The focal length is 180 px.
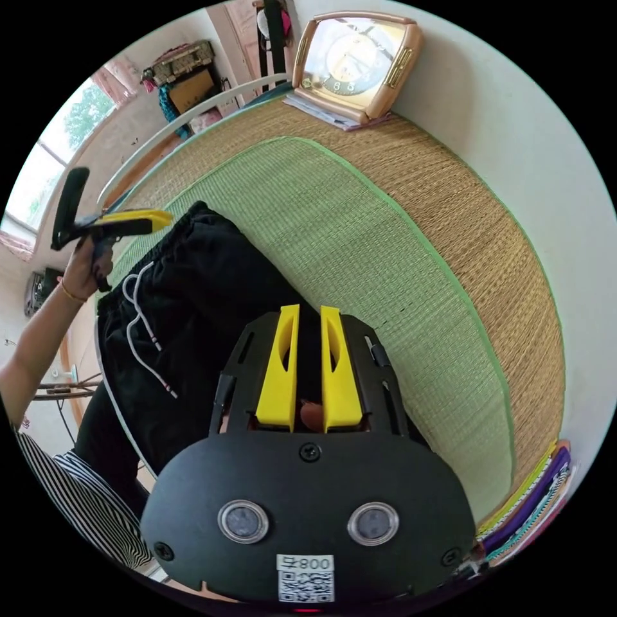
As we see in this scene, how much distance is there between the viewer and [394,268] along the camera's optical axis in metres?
0.186

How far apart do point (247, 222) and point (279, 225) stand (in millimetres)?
48

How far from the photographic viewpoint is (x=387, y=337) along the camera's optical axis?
177mm

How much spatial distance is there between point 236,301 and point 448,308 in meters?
0.238

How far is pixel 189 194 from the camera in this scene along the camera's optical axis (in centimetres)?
24.0

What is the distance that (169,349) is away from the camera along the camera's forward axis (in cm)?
18.3

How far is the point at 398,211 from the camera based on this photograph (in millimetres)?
193

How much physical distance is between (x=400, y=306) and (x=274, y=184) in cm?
23.9

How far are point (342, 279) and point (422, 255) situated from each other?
0.340ft

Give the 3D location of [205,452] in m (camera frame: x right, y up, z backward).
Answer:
(-0.033, -0.043, -0.041)

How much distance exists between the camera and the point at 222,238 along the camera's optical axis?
18.8 cm

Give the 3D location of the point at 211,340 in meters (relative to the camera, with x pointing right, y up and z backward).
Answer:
(-0.111, -0.030, -0.185)

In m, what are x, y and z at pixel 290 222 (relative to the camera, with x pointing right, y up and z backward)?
(-0.024, 0.114, -0.207)

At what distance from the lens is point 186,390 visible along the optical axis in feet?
0.568

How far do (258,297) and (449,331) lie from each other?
0.709 ft

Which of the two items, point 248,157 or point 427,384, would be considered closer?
point 427,384

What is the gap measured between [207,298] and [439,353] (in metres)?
0.269

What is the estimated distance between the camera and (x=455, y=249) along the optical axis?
7.06 inches

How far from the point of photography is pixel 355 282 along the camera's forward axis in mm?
189
